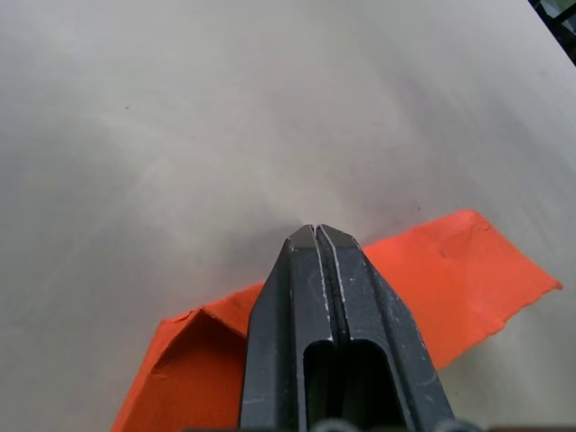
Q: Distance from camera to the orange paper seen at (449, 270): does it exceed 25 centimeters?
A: No.
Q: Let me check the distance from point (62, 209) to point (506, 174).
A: 19 centimeters.
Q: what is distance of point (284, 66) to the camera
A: 13 centimeters.
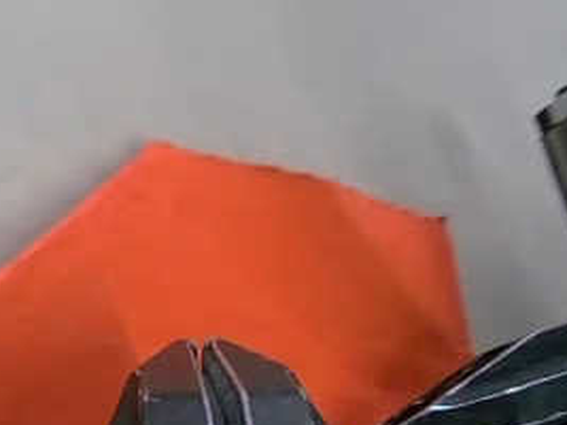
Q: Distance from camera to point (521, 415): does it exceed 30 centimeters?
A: No.
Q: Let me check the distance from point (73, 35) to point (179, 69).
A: 2 centimeters.
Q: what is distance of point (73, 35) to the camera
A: 15 centimeters.
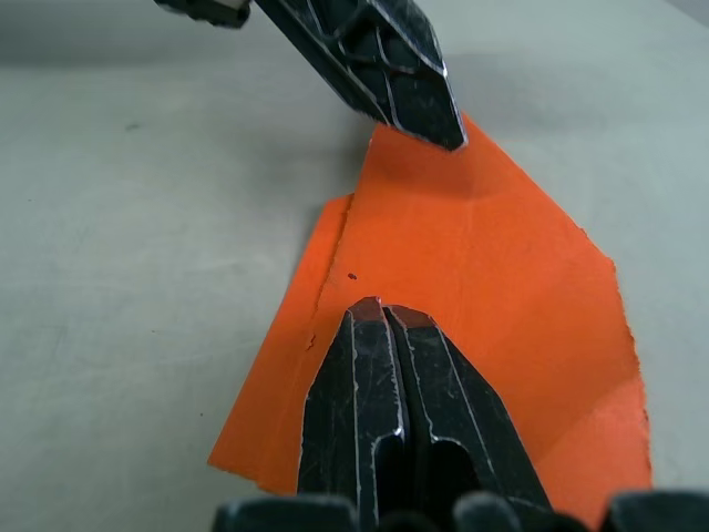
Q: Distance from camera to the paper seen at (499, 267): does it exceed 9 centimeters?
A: Yes.
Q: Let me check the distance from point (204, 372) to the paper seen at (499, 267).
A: 8 centimeters.
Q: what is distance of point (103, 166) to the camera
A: 14 centimeters.
